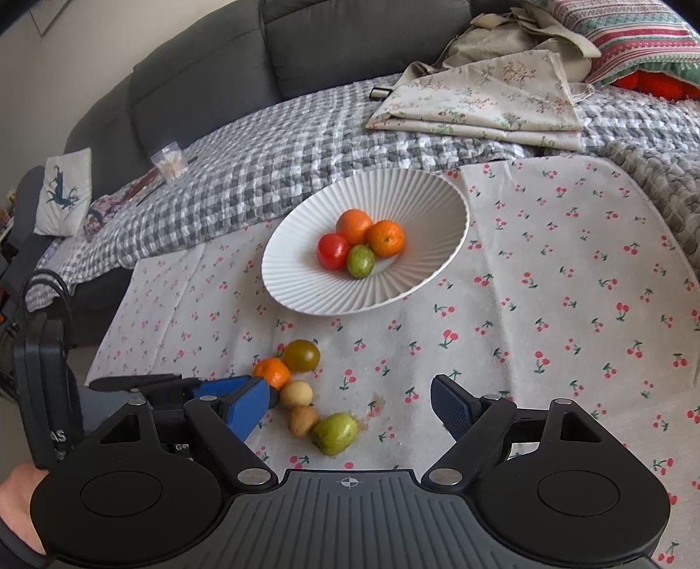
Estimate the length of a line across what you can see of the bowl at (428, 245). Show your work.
Real size ≈ 21.6 cm
Edges: (263, 281), (468, 201)
Apparent size = sqrt((468 - 263)^2 + (281 - 201)^2) = 220 px
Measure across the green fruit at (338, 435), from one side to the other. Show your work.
Real size ≈ 2.7 cm
Edges: (323, 418), (348, 447)
Apparent size = sqrt((348 - 323)^2 + (447 - 418)^2) = 38 px
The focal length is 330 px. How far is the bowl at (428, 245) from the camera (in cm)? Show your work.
Depth = focal length * real size / apparent size = 330 * 21.6 / 220 = 32.4 cm
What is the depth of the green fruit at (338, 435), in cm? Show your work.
Depth = focal length * real size / apparent size = 330 * 2.7 / 38 = 23.4 cm
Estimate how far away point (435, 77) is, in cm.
47.4
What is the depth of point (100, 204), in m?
0.851
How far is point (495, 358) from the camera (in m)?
0.230
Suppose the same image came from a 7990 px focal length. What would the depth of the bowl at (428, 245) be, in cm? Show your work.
Depth = focal length * real size / apparent size = 7990 * 21.6 / 220 = 784.5 cm
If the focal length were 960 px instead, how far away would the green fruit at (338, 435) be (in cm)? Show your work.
Depth = focal length * real size / apparent size = 960 * 2.7 / 38 = 68.2 cm
